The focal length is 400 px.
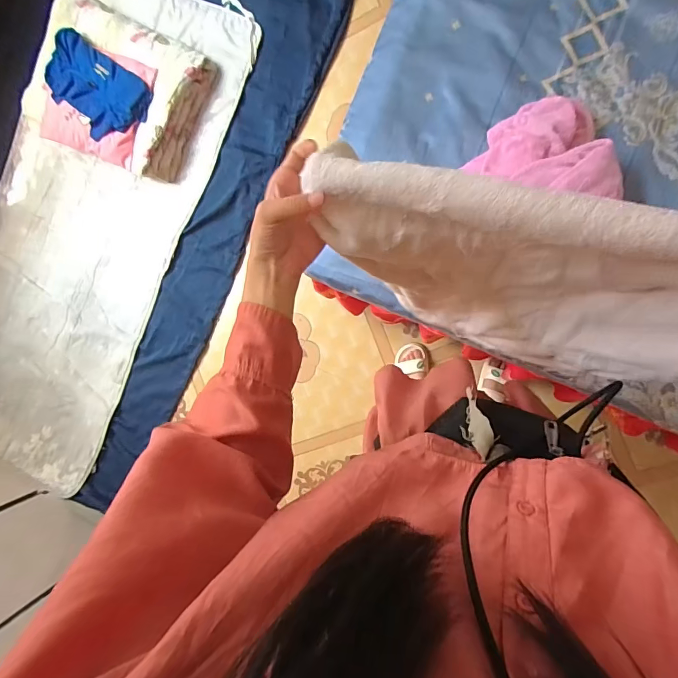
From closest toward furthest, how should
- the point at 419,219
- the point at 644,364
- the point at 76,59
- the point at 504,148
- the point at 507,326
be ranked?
the point at 419,219, the point at 644,364, the point at 507,326, the point at 504,148, the point at 76,59

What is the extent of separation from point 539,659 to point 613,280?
0.314m

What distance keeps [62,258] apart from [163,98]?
805 millimetres

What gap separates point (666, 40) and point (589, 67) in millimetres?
145

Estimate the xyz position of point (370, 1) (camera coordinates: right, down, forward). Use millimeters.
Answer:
(107, -1167, 1387)

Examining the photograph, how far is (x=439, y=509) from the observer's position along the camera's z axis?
12.54 inches

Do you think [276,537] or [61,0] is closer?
[276,537]

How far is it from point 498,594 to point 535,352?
1.388 feet

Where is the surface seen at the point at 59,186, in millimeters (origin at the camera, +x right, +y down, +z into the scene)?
(-1153, -628, 1655)

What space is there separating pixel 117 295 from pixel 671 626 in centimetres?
183.6

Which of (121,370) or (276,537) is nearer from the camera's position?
(276,537)

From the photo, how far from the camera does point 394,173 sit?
32.1cm

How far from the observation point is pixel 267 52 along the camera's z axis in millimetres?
1445

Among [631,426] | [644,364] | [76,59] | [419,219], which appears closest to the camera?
[419,219]

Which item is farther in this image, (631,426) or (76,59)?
(76,59)

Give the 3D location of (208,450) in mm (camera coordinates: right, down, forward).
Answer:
(-110, 95, 340)

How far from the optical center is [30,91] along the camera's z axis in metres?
1.498

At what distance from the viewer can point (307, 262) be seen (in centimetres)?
40.2

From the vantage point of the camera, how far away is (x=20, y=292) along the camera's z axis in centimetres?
174.1

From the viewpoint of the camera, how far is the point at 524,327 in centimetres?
54.7

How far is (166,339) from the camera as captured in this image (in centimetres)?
165.9

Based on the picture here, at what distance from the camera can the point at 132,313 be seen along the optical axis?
1.644 metres

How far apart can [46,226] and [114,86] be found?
2.148 ft
